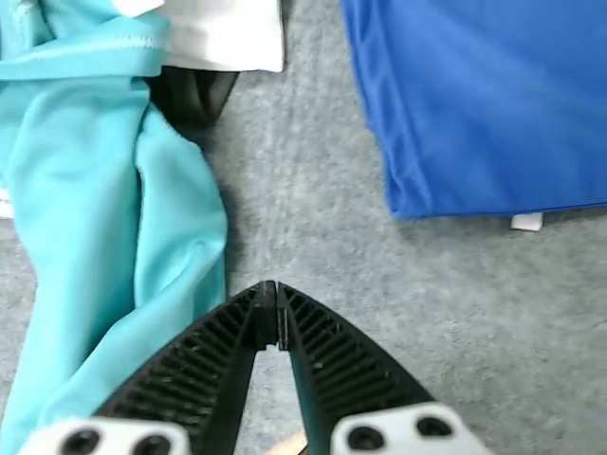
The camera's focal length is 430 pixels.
**The white tag located at (525, 222) from the crumpled teal shirt located at (114, 189), distance? (in millimeters) A rough figure will do. Number only.**
212

**Point (235, 317) from point (531, 409), distance? (in millimeters) A rough figure will do. Number only.**
204

**The white shirt located at (222, 33) from point (490, 81), distance? (in millimeters) A rough figure will do. Number only.**
148

